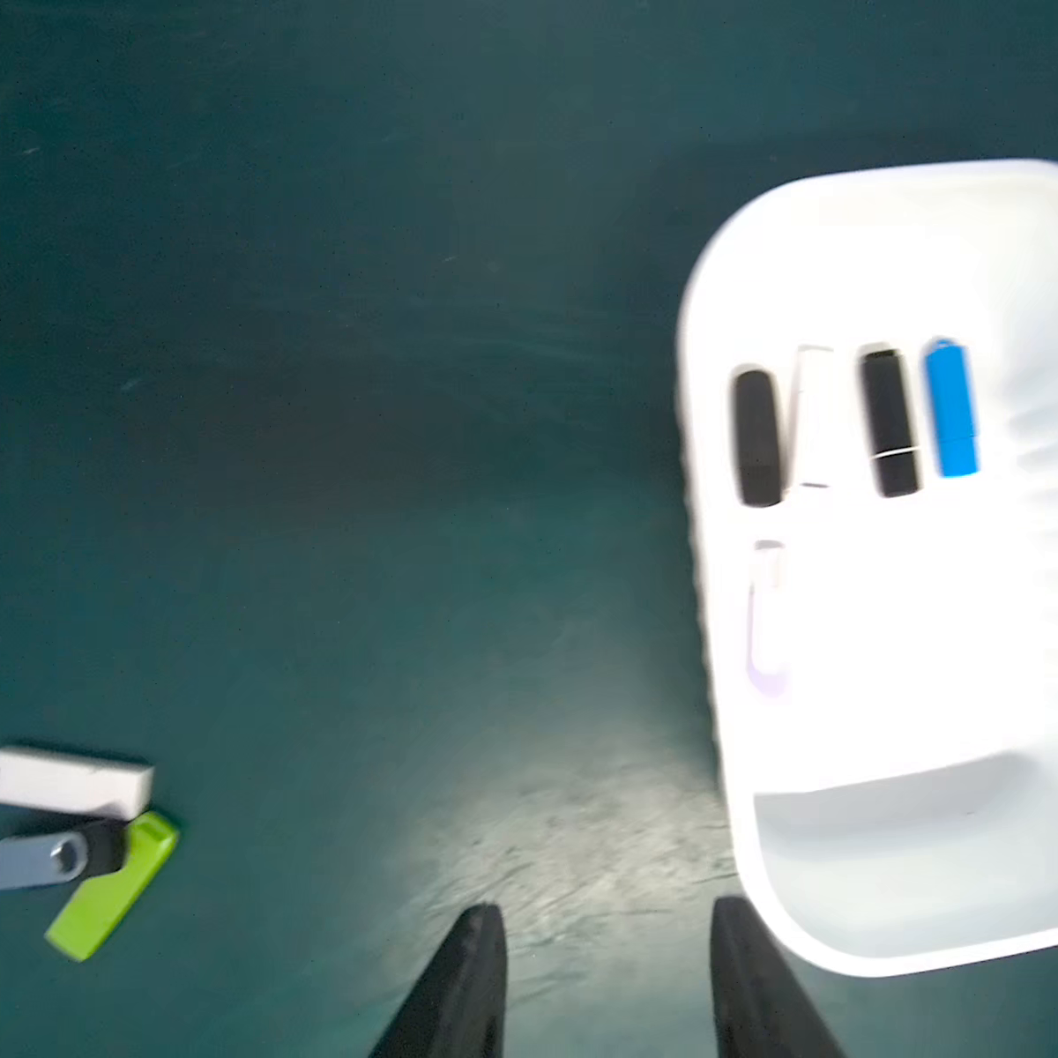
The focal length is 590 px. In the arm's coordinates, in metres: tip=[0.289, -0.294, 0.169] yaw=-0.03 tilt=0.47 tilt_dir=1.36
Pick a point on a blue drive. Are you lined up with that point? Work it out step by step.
Blue drive: at (948, 365)
Spot straight below the gripper: (580, 674)
Error right in the picture ≈ 0.155 m
Error up in the picture ≈ 0.121 m
Picture right, in the arm's axes = (cos(yaw), sin(yaw)) = (cos(-0.03), sin(-0.03)) = (1.000, -0.030)
Picture up, in the arm's axes = (-sin(yaw), cos(yaw)) = (0.030, 1.000)
Move = error right × picture right + error up × picture up = 0.155 × (1.000, -0.030) + 0.121 × (0.030, 1.000) = (0.159, 0.116) m
Target = tip + move = (0.289, -0.294) + (0.159, 0.116) = (0.448, -0.178) m
Distance to move = √(0.159² + 0.116²) = 0.197 m
Lined up (within 0.02 m)? 0.197 ≥ 0.02, so no
